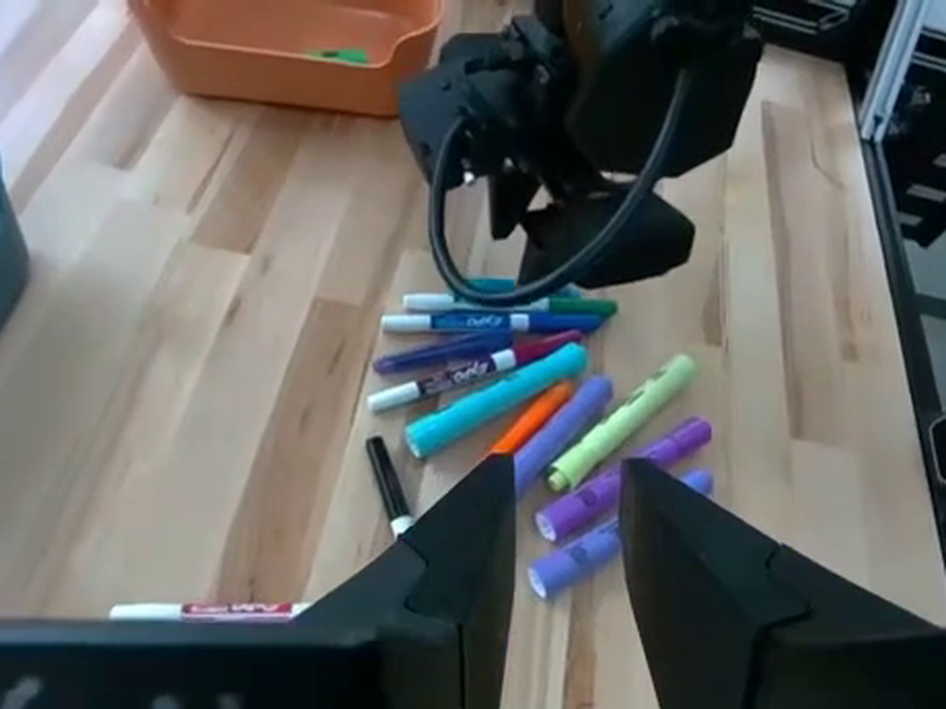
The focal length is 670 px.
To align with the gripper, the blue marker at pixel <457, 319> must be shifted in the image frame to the right.
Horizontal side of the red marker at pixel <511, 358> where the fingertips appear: right
